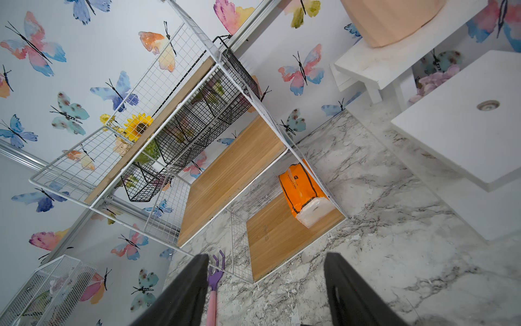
How far do I shift left or right to line up with the bright orange pack seen at (304, 194)? A rough figure will do. -> 10 centimeters right
From the fingertips, how far forward (along the gripper axis) is the bright orange pack seen at (304, 194)? A rough figure will do. -> 30 centimeters
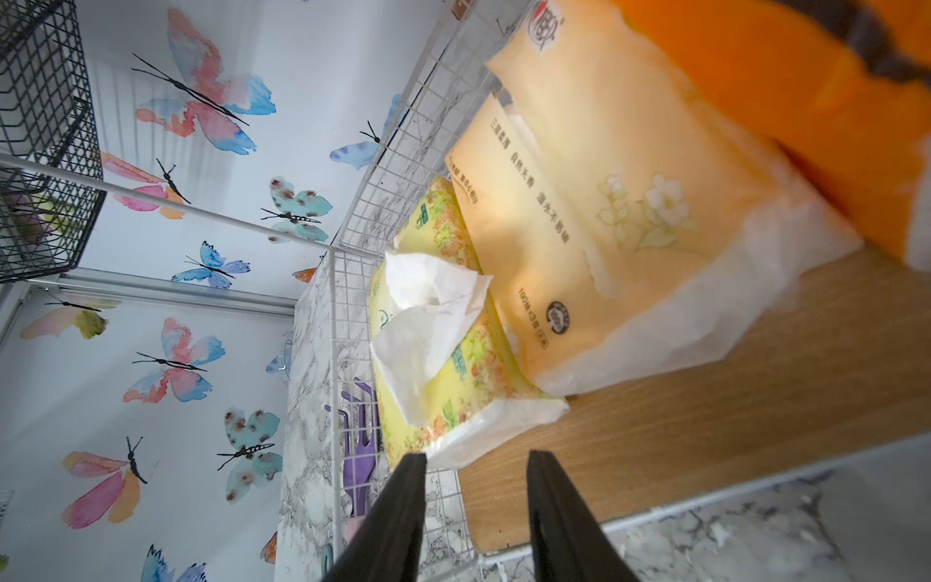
How far do I shift left or right to line up with the peach pack seen at (604, 226)? A rough figure will do. -> 4 centimeters right
From the fingertips, how far forward (along the gripper axis) is the yellow-green pack seen at (454, 384)? A rough figure will do. -> 4 centimeters
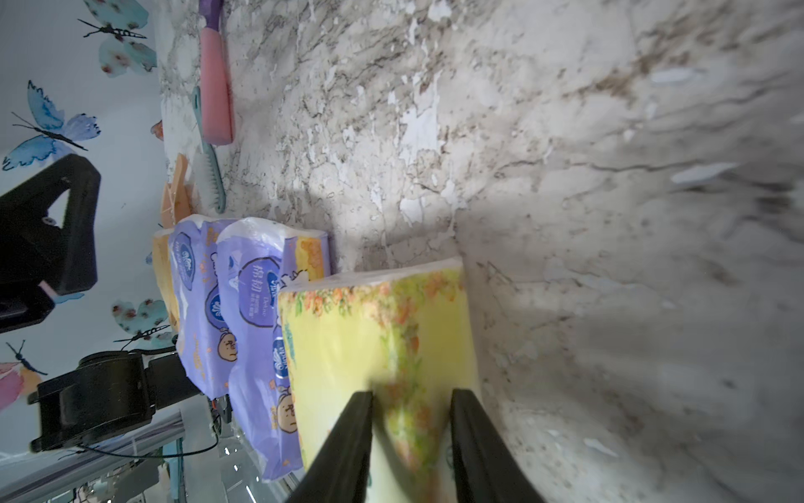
How far do I shift left or right to line up with the yellow floral pack seen at (348, 348)? A rough figure will do. -> 2 centimeters left
From the fingertips, how far forward (along the gripper axis) is the yellow floral pack seen at (348, 348)? A rough figure will do. -> 1 centimeter
